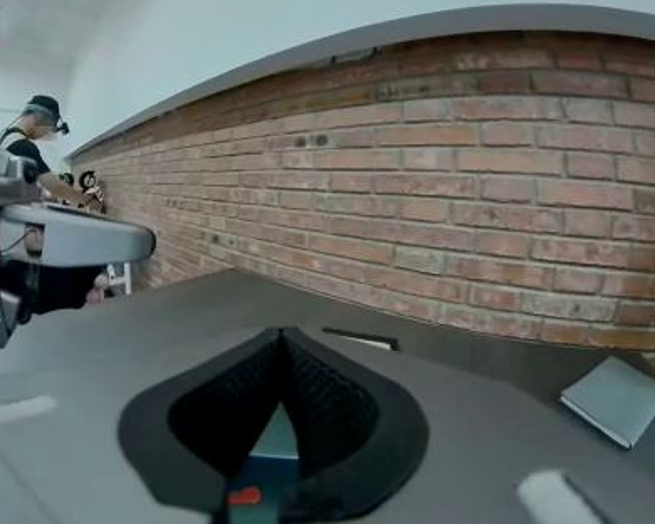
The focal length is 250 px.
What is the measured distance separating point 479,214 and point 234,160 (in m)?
0.762

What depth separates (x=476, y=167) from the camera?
489 mm

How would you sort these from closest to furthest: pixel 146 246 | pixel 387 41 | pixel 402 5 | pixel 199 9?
pixel 146 246 < pixel 402 5 < pixel 387 41 < pixel 199 9

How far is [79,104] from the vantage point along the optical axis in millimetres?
1614

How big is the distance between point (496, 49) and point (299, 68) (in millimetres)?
525

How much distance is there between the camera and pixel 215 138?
0.821 m

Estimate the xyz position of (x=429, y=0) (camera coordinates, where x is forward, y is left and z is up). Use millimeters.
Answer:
(318, -226, 477)

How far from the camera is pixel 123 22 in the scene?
935 millimetres

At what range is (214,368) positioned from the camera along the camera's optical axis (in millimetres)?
77

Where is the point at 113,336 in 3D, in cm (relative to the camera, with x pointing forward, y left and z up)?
(38.6, 39.6, -16.7)

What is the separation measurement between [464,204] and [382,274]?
25.0 cm

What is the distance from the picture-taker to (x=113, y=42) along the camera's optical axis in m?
1.041

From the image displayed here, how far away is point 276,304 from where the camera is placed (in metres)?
0.642

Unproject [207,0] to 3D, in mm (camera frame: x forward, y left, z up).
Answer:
(553, 420, 964)

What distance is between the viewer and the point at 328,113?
0.605m

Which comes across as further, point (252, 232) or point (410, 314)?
point (252, 232)

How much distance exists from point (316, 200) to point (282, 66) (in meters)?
0.405

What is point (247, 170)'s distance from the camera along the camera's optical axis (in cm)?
77.7

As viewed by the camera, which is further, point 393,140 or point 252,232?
point 252,232

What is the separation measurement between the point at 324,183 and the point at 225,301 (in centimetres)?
40.7

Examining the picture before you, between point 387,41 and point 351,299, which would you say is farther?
point 351,299

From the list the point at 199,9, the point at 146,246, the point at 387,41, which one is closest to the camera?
the point at 146,246

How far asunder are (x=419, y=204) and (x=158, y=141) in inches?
50.55
